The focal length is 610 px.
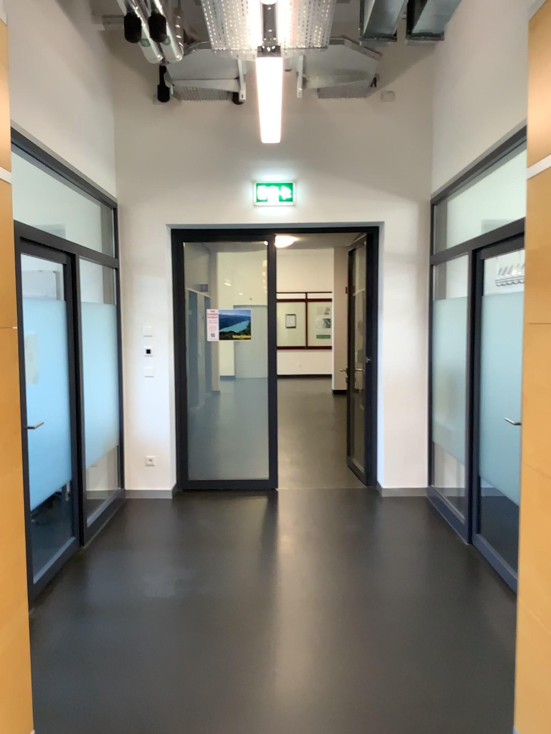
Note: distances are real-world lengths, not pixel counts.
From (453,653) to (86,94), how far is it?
14.3ft

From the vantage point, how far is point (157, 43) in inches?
153

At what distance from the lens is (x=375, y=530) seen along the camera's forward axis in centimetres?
450

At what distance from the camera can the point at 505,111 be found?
3545 mm

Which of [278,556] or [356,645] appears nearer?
[356,645]

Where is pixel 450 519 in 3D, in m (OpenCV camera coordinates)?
(1.34, 1.22, 4.63)

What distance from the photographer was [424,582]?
144 inches

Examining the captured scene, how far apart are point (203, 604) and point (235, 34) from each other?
3.40 m

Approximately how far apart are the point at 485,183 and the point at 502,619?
2610 mm

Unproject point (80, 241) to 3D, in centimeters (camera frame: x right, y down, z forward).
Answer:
(-135, -83, 425)

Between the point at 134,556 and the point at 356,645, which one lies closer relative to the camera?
the point at 356,645

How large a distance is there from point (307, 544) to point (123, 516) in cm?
162

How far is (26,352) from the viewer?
3.62 meters

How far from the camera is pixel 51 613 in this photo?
333 centimetres

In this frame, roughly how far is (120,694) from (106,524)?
2.22 m

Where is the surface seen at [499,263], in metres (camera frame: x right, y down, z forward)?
(1.42, -0.60, 3.84)

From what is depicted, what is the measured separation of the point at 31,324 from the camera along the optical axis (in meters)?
3.74

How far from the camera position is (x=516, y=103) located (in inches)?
133

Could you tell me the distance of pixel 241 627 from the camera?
124 inches

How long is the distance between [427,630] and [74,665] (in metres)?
1.73
